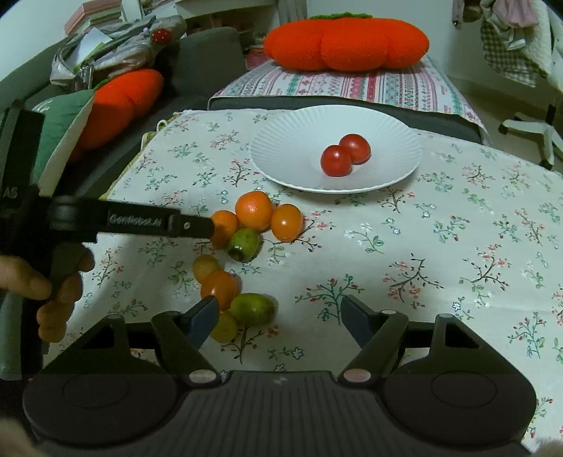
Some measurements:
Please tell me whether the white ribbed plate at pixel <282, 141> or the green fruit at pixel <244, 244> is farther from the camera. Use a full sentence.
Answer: Looking at the white ribbed plate at pixel <282, 141> and the green fruit at pixel <244, 244>, the one further back is the white ribbed plate.
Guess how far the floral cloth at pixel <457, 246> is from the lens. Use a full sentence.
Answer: Measured from the camera, the floral cloth at pixel <457, 246> is 22.3 cm away.
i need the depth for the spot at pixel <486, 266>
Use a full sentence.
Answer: Along the camera's viewing axis, the spot at pixel <486, 266> is 20.1 cm out.
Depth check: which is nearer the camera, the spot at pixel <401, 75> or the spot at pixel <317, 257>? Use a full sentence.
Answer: Of the spot at pixel <401, 75> and the spot at pixel <317, 257>, the lower depth value goes to the spot at pixel <317, 257>.
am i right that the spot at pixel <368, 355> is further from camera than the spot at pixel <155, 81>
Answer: No.
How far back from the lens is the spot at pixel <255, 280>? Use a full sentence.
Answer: Along the camera's viewing axis, the spot at pixel <255, 280> is 23.7 cm out.
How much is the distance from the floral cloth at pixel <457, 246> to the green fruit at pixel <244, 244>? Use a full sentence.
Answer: As the crow flies, the floral cloth at pixel <457, 246> to the green fruit at pixel <244, 244> is 21.6 cm.
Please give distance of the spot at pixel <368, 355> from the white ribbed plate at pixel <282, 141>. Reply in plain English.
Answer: Straight-line distance, the spot at pixel <368, 355> to the white ribbed plate at pixel <282, 141>: 32.1 cm.
